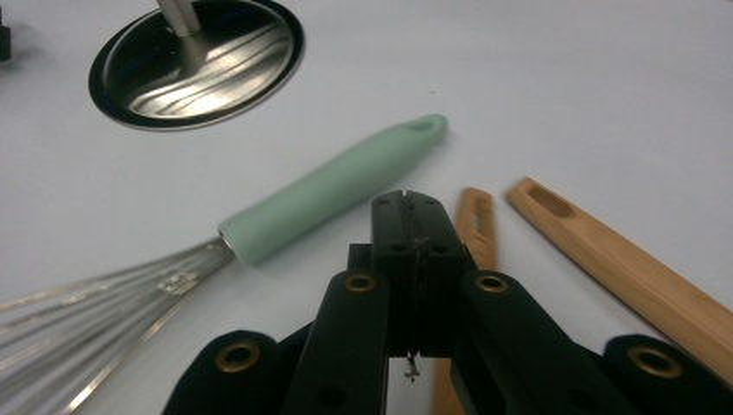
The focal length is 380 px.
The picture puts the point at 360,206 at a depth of 18.9 cm.
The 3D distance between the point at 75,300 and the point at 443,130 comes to 19.7 cm.
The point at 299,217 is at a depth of 16.8 cm.
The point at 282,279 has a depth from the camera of 17.0 cm.
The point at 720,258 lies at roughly 16.4 cm from the camera.
